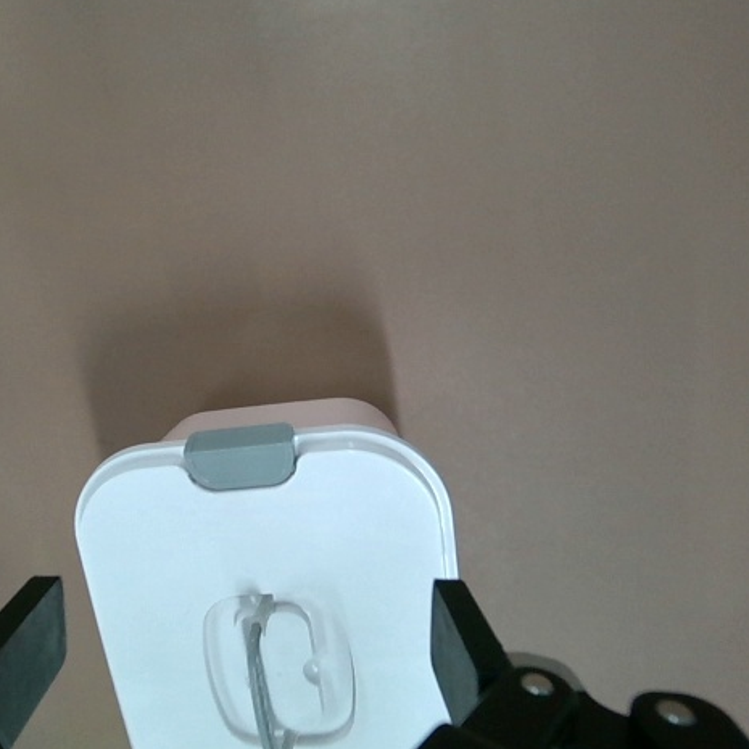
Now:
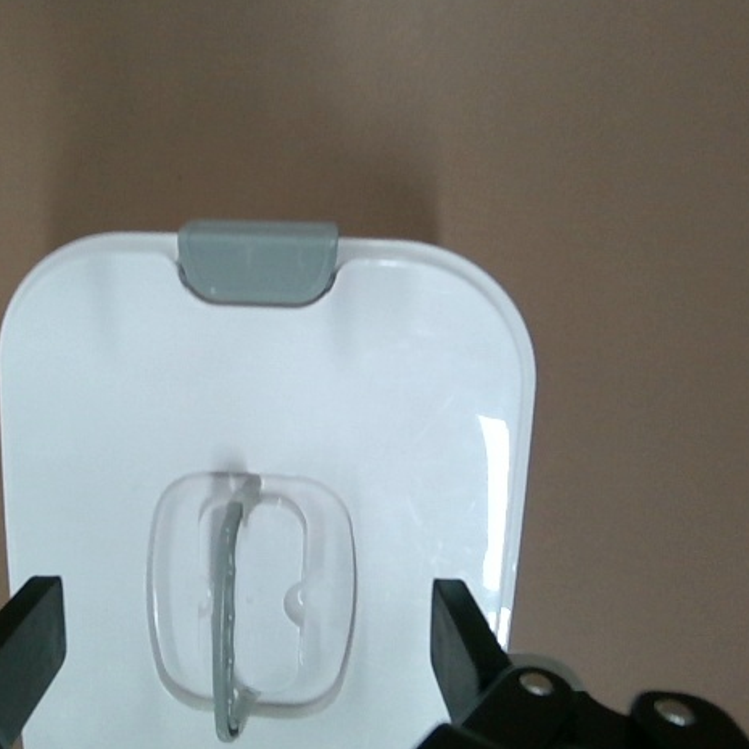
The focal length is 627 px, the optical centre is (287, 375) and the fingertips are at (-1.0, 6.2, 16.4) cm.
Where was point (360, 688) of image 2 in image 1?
[367, 720]
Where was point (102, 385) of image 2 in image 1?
[151, 551]
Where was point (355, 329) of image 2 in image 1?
[316, 495]
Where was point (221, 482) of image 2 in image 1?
[245, 600]
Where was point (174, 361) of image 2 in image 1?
[197, 530]
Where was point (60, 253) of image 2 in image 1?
[105, 466]
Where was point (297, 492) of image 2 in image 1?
[299, 599]
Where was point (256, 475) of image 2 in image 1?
[268, 594]
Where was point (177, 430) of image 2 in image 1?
[209, 572]
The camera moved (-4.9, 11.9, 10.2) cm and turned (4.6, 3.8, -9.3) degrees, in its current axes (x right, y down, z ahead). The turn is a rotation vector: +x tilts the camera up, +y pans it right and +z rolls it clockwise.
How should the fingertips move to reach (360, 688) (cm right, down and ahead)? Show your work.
Same point in image 1: (367, 720)
Lens distortion: small
Without the rotation = (367, 720) rotated by (-4.6, -3.8, 9.3) degrees = (265, 793)
Shift in y = 793 - 688 = 105 px
Pixels from centre = 793 - 375 = 418 px
Depth = (focal length · move down - pixels from centre · move ahead) / shift = (627 · 11.9 - 418 · 10.2) / 105 = (7461.3 - 4263.6) / 105 = 3197.7 / 105 = 30.5 cm
Right of the camera ≈ 3.6 cm
Down from the camera ≈ 15.4 cm
Offset = (right, down, depth) - fingertips = (3.6, 15.4, 30.5) - (-1.0, 6.2, 16.4) = (4.6, 9.2, 14.1) cm
Between the fingers? no
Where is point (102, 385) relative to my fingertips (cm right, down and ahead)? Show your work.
Same point in image 1: (151, 551)
Lens distortion: small
Without the rotation = (151, 551) rotated by (-4.6, -3.8, 9.3) degrees = (71, 581)
Shift in y = 581 - 385 = 196 px
Pixels from centre = 581 - 375 = 206 px
Depth = (focal length · move down - pixels from centre · move ahead) / shift = (627 · 11.9 - 206 · 10.2) / 196 = (7461.3 - 2101.2) / 196 = 5360.1 / 196 = 27.3 cm
Right of the camera = (x - centre x) · depth / focal length = (102 - 287) · 27.3 / 627 = -8.1 cm
Down from the camera = (y - centre y) · depth / focal length = (385 - 375) · 27.3 / 627 = 0.4 cm
Offset = (right, down, depth) - fingertips = (-8.1, 0.4, 27.3) - (-1.0, 6.2, 16.4) = (-7.1, -5.8, 10.9) cm
Between the fingers? no
